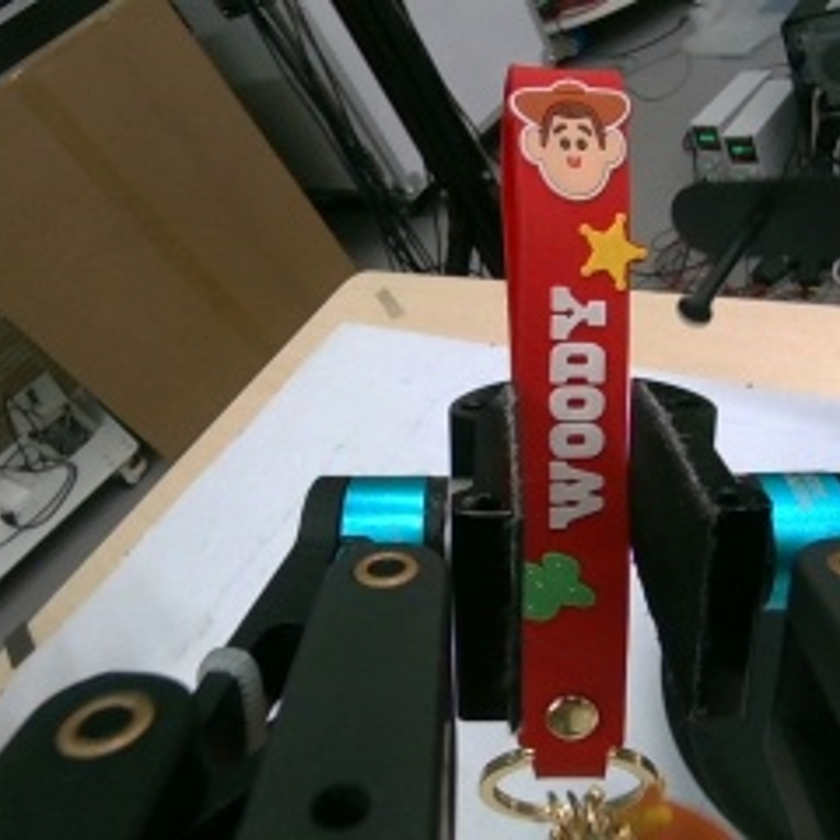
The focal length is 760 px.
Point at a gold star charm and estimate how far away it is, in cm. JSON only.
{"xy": [617, 253], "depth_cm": 9.3}
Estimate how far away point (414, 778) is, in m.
0.05
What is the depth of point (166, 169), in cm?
170.7
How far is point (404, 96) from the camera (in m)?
1.30
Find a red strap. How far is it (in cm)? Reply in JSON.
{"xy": [565, 169], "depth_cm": 9.1}
